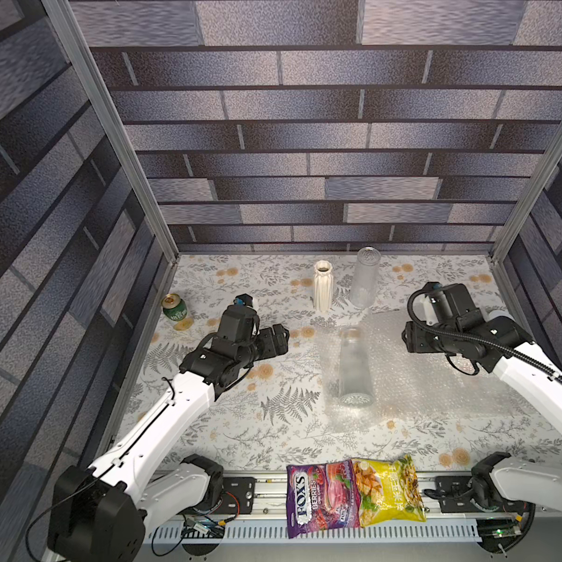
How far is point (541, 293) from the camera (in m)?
1.028
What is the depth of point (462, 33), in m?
0.770
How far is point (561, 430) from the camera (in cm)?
46.1
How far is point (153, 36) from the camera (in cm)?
75.7
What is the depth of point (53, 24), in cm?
71.0
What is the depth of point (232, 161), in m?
1.002
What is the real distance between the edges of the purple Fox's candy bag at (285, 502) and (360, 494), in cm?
16.5
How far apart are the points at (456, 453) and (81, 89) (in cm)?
124.1
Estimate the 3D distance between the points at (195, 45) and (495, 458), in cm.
109.3
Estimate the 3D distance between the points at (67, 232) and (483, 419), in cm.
108.1
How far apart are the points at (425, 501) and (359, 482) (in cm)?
15.1
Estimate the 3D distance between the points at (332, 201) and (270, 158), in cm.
24.0
